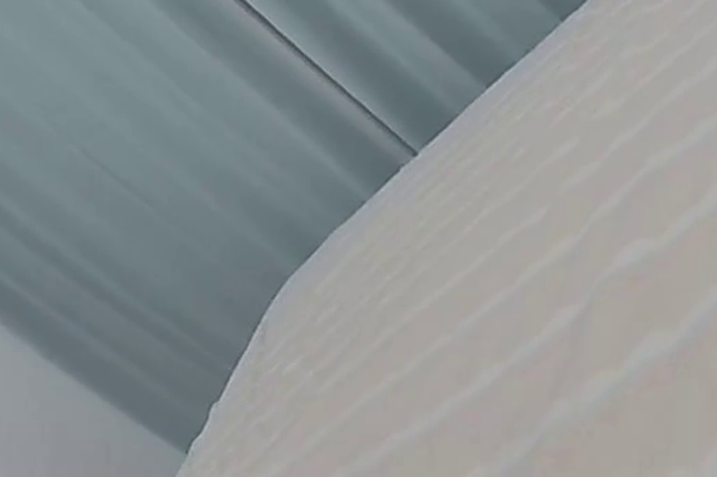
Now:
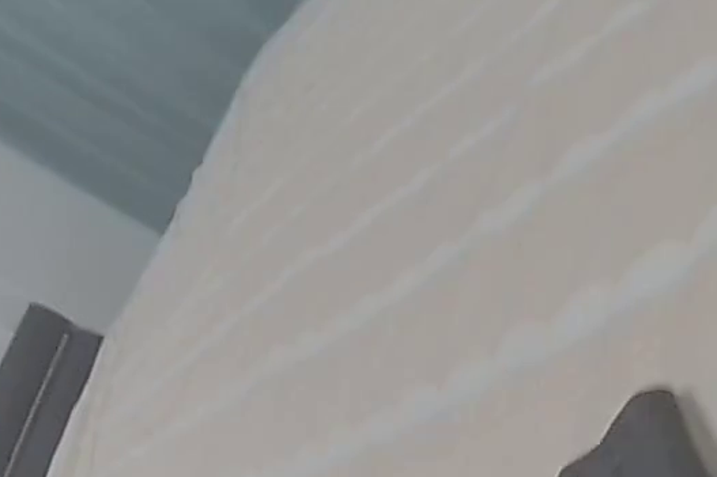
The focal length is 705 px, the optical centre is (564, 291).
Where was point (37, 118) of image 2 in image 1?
[63, 327]
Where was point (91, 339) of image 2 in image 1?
out of view
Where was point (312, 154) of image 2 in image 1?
[320, 434]
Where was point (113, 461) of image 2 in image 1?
out of view
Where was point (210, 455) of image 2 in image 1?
out of view
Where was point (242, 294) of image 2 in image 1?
out of view
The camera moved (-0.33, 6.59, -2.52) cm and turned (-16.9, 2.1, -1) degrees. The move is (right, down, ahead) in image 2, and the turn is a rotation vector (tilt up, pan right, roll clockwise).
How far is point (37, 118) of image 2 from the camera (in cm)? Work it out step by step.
Match in image 1: (63, 327)
Lens distortion: too large to triangulate
Depth ≈ 196.5 cm
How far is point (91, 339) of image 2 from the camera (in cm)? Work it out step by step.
Match in image 1: out of view, so can't triangulate
Depth ≈ 204.3 cm
